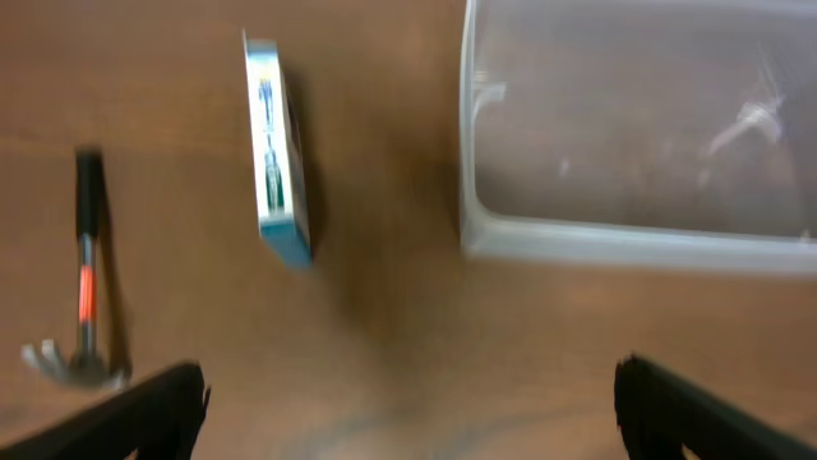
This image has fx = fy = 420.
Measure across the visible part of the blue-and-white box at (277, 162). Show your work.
Physical span ~ 15.1 cm
Opposite edges: (265, 40), (287, 263)
Apparent span = sqrt((287 - 265)**2 + (263 - 40)**2) = 224 px
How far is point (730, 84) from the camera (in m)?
0.380
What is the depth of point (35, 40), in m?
0.363
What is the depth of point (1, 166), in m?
0.324
